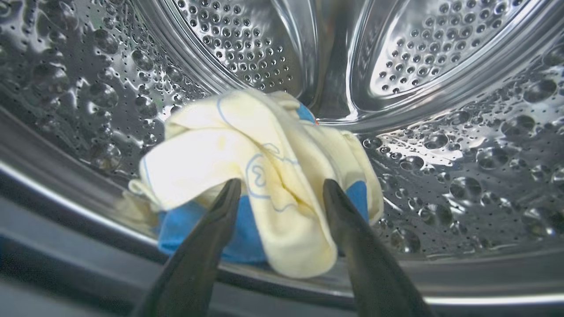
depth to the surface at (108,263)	0.09 metres
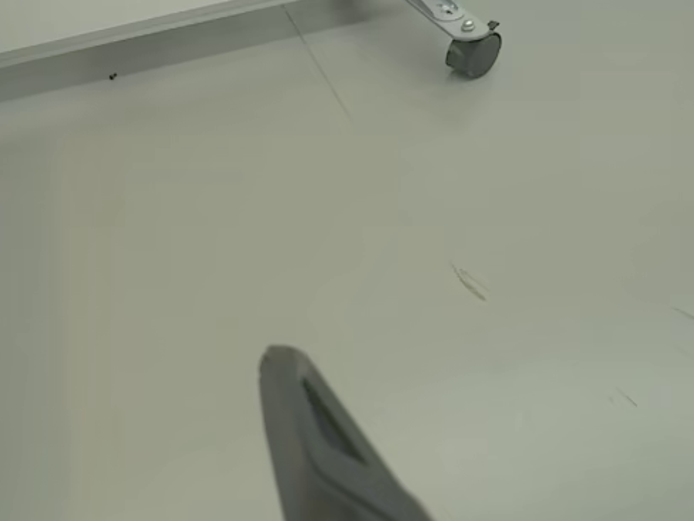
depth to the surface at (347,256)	0.70 metres
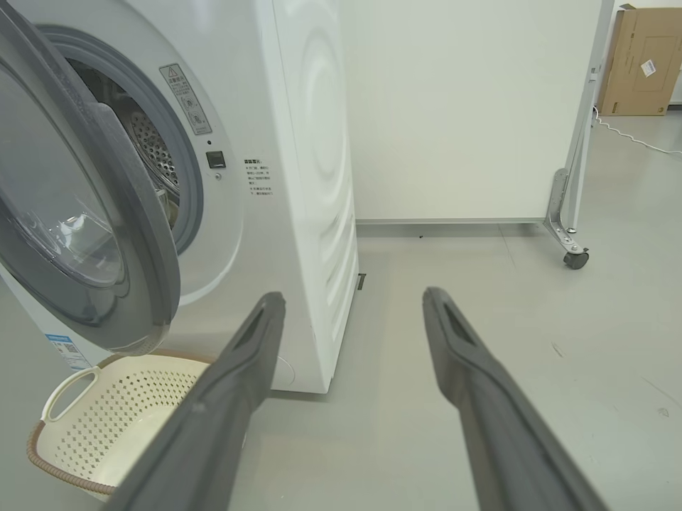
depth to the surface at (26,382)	0.81 metres
